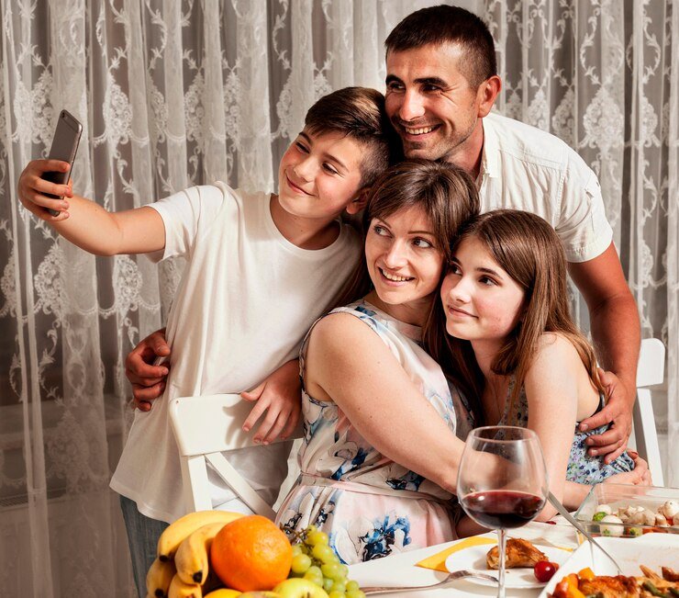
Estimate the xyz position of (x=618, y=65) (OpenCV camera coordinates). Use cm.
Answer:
(92, -77, 272)

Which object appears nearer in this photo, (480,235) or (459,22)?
(480,235)

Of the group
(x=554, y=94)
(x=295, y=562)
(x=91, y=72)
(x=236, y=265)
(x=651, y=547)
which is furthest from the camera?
(x=554, y=94)

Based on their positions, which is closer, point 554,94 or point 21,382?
point 21,382

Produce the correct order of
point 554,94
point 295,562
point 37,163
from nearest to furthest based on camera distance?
point 295,562 < point 37,163 < point 554,94

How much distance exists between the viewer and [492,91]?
1944 mm

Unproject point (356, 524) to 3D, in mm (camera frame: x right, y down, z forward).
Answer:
(31, 409, 1502)

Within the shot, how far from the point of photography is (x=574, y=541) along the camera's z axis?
121 cm

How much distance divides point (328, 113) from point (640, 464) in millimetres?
1007

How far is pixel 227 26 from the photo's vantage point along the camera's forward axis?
2445 millimetres

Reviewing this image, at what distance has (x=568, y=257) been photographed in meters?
2.14

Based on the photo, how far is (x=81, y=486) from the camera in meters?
2.41

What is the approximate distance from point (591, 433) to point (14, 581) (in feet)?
5.60

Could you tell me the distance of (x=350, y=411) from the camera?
1.49m

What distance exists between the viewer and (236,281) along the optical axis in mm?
1783

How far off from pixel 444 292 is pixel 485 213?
0.18 metres

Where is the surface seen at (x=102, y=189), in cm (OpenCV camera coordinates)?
(-67, -31, 234)

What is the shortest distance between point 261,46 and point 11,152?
29.9 inches

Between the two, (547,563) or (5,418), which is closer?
(547,563)

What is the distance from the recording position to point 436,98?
1.82 metres

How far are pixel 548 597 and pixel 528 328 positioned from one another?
71 cm

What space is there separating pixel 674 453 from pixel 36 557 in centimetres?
206

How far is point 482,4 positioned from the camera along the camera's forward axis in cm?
280
